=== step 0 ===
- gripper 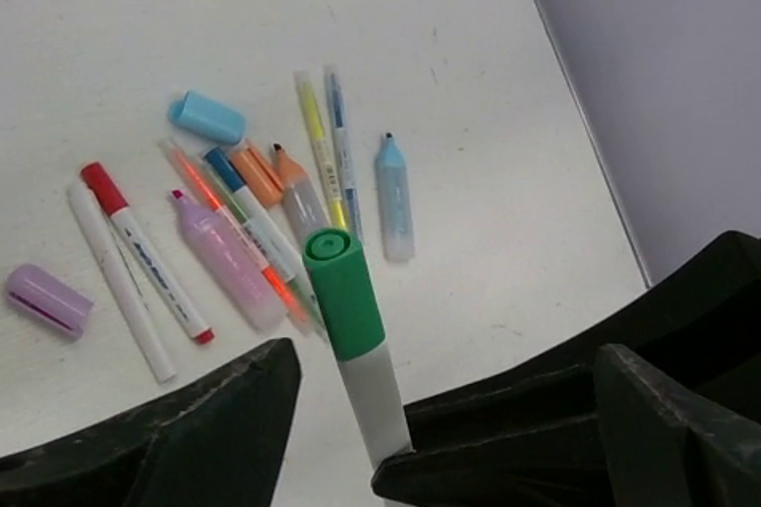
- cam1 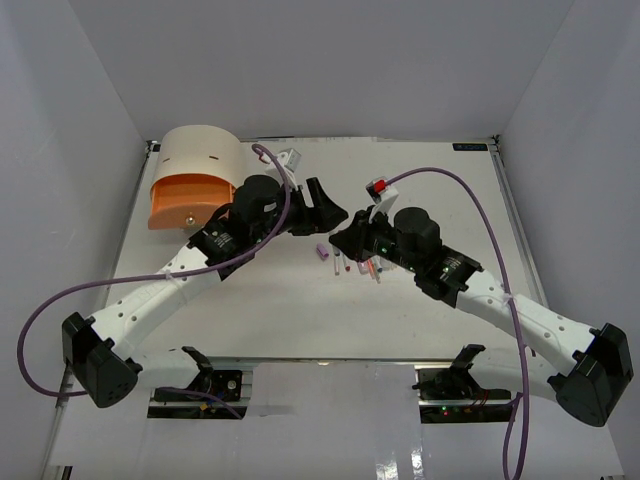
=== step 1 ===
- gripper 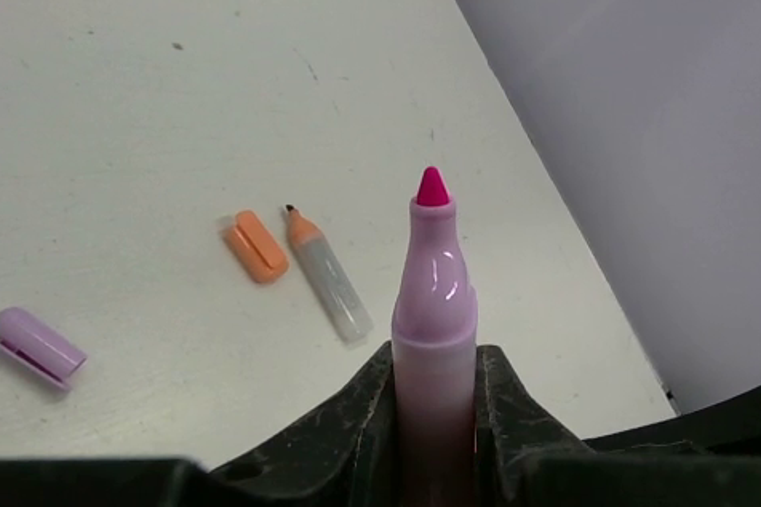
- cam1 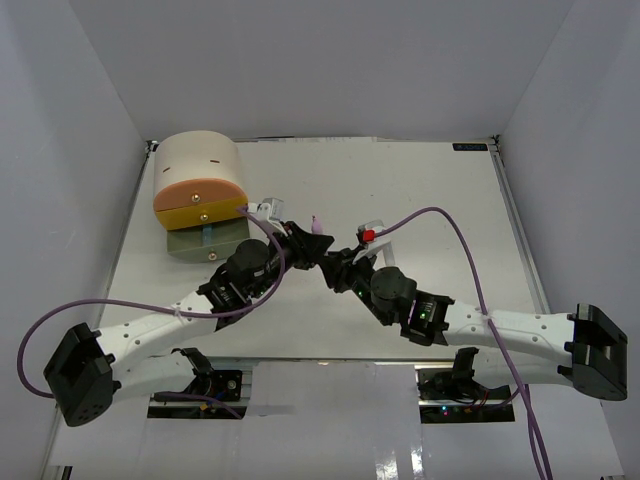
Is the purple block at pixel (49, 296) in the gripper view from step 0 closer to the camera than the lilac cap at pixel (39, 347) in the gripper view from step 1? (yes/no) no
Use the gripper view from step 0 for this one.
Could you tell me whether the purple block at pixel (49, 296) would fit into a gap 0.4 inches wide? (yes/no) no
